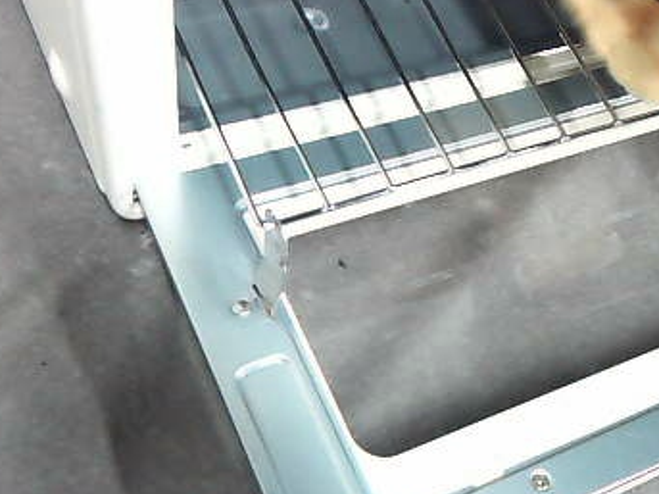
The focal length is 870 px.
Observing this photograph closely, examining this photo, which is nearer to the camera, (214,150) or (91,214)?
(214,150)

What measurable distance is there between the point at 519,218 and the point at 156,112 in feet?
0.553

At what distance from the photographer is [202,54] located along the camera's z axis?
1.187ft

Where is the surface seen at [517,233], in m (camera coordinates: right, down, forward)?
(0.081, -0.006, 0.374)

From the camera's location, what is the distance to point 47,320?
32.6 cm

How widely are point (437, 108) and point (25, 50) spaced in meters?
0.174

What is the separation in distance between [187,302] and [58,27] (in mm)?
93

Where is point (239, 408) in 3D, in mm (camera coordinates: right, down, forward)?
(-28, 51, 274)

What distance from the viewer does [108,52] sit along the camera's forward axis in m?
0.254

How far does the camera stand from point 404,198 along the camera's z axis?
35.4 centimetres

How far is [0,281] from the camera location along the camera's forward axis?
33.2cm

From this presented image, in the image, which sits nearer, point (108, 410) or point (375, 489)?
point (375, 489)

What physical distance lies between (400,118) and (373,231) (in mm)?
49

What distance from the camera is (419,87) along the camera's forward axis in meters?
0.356

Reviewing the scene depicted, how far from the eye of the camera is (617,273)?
0.371 meters

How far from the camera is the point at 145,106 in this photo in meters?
0.279

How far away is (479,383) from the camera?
33.4 centimetres

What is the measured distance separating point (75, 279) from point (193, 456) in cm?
8.2

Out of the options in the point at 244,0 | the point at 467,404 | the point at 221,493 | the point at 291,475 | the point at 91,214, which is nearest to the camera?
the point at 291,475

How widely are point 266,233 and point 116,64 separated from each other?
0.214 feet

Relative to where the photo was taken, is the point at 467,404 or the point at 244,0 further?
the point at 244,0

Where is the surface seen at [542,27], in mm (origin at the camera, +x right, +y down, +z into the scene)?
(99, -101, 409)

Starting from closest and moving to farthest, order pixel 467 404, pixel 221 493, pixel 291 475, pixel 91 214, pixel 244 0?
pixel 291 475, pixel 221 493, pixel 467 404, pixel 91 214, pixel 244 0
